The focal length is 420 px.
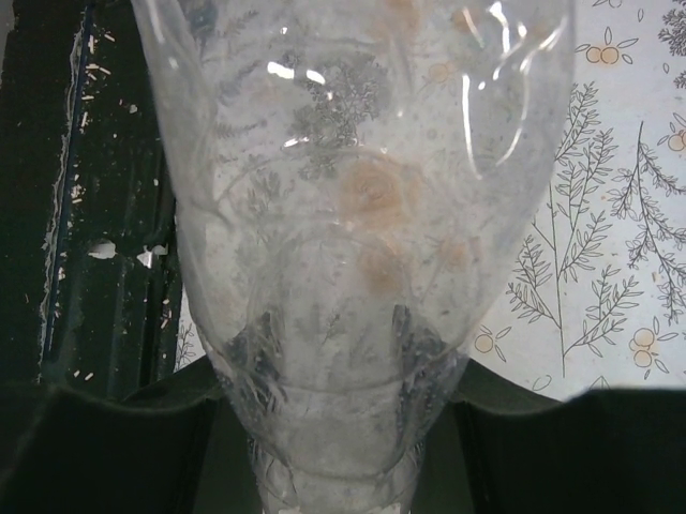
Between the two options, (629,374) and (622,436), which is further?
(629,374)

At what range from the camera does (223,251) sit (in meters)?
0.24

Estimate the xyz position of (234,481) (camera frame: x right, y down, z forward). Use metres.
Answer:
(-0.023, 0.045, 0.086)

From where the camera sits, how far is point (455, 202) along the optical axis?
228 mm

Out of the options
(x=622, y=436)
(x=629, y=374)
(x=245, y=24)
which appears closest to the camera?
(x=622, y=436)

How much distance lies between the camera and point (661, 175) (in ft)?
0.70

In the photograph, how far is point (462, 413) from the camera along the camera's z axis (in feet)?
0.23

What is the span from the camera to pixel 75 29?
10.75 inches

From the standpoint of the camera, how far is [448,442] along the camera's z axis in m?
0.08

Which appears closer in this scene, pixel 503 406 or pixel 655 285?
pixel 503 406

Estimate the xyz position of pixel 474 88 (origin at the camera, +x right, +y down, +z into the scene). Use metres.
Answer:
(0.073, -0.097, 0.233)

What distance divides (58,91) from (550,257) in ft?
1.03

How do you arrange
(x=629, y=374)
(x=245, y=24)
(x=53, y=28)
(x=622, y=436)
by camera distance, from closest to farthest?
(x=622, y=436)
(x=629, y=374)
(x=245, y=24)
(x=53, y=28)

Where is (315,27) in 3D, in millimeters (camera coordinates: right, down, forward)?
(-17, -140, 249)

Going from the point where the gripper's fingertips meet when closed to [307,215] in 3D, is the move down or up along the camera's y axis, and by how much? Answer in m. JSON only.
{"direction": "up", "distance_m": 0.045}

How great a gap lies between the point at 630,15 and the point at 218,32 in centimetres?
23.5

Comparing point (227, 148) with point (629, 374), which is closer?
point (629, 374)

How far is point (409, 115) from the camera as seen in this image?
0.777 ft

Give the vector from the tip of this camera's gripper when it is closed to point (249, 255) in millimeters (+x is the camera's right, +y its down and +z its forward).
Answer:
(-52, -23, 89)

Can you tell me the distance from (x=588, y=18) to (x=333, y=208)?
0.573 ft

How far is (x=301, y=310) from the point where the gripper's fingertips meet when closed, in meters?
0.09

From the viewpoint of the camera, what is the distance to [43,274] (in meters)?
0.25

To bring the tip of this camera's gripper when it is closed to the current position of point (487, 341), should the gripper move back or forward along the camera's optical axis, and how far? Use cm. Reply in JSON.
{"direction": "forward", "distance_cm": 6.6}

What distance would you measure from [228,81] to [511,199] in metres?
0.18

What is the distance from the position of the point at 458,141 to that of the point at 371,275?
0.288ft

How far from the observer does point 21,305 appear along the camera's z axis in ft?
0.83

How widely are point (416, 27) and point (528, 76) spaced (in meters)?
0.07
